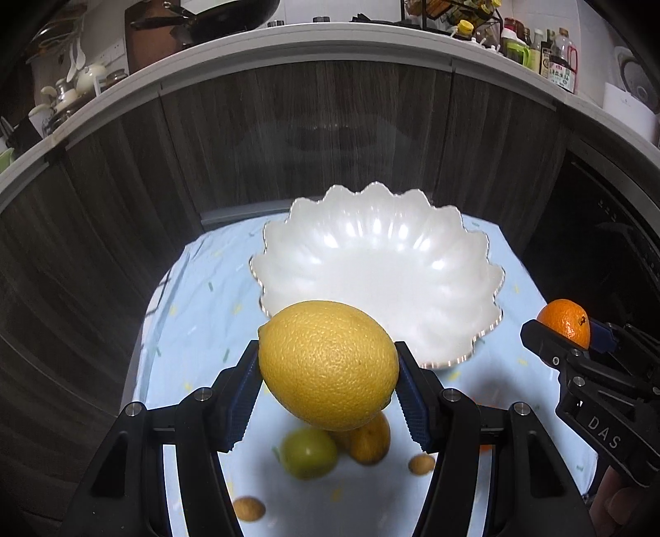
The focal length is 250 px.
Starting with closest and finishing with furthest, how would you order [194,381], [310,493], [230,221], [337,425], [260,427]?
[337,425], [310,493], [260,427], [194,381], [230,221]

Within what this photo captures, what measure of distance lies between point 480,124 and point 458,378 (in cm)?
52.9

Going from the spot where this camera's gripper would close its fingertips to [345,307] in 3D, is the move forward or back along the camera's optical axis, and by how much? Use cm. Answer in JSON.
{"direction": "back", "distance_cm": 2.5}

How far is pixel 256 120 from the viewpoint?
1.320 ft

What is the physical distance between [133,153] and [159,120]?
106 millimetres

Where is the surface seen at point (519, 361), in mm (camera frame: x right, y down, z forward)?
(224, 93, 223)

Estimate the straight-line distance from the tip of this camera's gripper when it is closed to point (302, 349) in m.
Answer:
0.043

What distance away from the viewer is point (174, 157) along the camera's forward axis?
0.425 m

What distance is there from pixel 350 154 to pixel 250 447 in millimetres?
520

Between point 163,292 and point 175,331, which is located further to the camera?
point 163,292

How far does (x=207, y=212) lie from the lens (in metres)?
0.546

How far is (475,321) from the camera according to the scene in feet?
0.745

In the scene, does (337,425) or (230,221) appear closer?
(337,425)

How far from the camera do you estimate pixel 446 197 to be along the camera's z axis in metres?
0.565

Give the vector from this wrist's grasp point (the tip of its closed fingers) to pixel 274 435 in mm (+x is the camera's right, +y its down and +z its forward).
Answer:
(-48, 108, 70)

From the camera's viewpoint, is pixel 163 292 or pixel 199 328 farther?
pixel 163 292

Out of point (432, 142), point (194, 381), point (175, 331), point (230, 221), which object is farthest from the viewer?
point (230, 221)

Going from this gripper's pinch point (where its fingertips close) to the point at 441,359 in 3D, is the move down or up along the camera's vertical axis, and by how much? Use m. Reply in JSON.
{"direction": "down", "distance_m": 0.033}

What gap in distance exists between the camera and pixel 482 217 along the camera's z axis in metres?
0.614

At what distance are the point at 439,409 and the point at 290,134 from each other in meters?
0.503

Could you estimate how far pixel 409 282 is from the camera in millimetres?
312

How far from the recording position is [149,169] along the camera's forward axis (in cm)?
43.0

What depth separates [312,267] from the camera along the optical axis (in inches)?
12.97

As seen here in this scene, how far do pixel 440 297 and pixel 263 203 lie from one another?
16.92 inches

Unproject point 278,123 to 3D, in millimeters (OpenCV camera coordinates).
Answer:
(-93, -303, 414)

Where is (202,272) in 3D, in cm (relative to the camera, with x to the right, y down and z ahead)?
(-18.0, -1.2, 33.7)

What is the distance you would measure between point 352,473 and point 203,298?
0.271m
